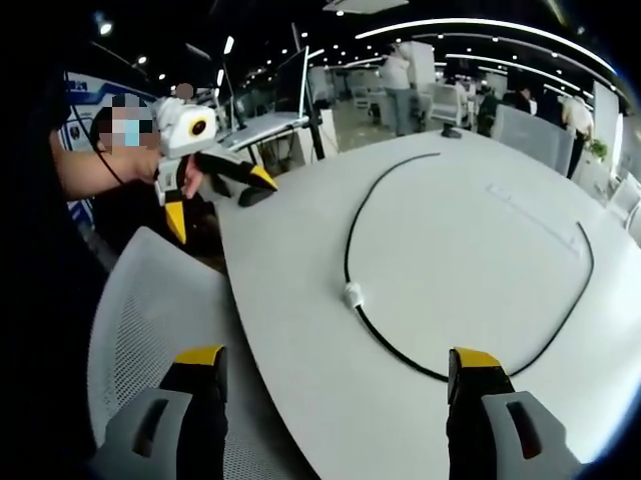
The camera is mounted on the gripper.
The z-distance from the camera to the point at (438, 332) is 210 mm.
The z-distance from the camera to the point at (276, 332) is 248 mm.
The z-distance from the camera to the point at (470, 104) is 2002 mm.
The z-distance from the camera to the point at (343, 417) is 162 mm.
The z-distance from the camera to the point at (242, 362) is 236 mm.
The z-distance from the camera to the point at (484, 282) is 240 mm.
